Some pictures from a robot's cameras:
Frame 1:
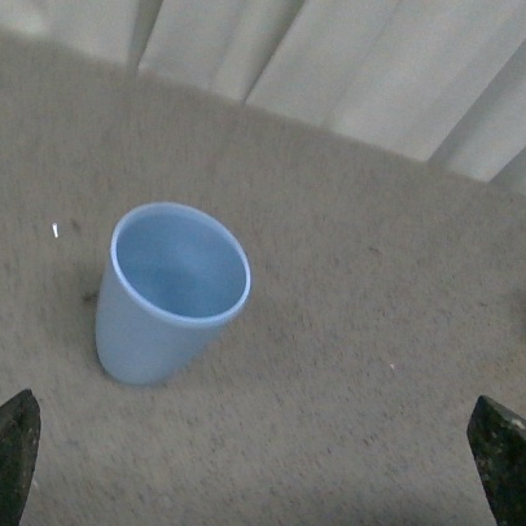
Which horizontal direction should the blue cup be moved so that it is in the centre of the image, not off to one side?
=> right
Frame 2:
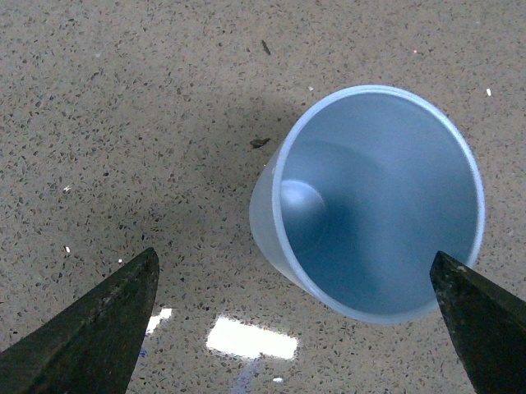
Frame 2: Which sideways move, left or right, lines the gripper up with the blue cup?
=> right
